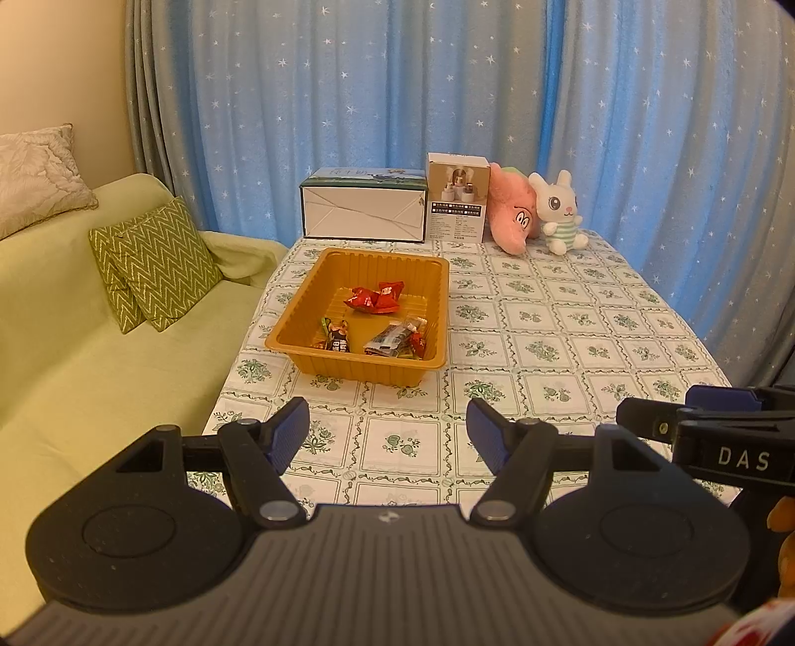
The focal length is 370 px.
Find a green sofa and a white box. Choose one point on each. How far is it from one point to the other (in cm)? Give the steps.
Green sofa: at (75, 348), depth ~ 91.5 cm
White box: at (364, 211), depth ~ 78.1 cm
Difference across the image ~ 105.8 cm
Depth difference = 91.5 - 78.1 = 13.4 cm
Total distance = sqrt(difference across the image**2 + depth difference**2) = sqrt(105.8**2 + 13.4**2) = 106.6 cm
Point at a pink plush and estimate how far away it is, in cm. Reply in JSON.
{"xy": [512, 211], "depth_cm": 78.2}
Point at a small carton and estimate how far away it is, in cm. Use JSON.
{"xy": [457, 199], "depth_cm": 77.2}
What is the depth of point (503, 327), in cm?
56.8
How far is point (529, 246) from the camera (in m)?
0.814
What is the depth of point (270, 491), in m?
0.064
